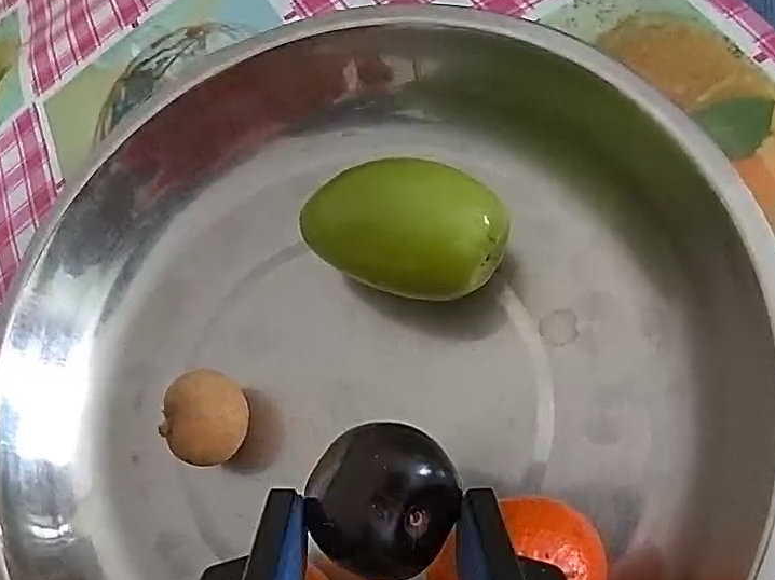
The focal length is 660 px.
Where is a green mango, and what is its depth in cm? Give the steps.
Pixel: (416, 229)
Endpoints: (382, 289), (428, 161)
Apparent size = √((428 - 382)² + (289 - 161)²) = 136 px
Physical size ≈ 3.5 cm
Depth = focal length · physical size / apparent size = 660 · 3.5 / 136 = 17.0 cm
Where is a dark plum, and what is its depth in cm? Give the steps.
Pixel: (385, 492)
Endpoints: (344, 567), (420, 431)
Apparent size = √((420 - 344)² + (567 - 431)²) = 156 px
Physical size ≈ 2.9 cm
Depth = focal length · physical size / apparent size = 660 · 2.9 / 156 = 12.3 cm
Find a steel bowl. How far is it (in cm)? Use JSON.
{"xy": [625, 370], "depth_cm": 16.5}
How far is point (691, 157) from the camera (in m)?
0.14
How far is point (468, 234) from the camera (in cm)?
15.8
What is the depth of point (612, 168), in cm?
16.8
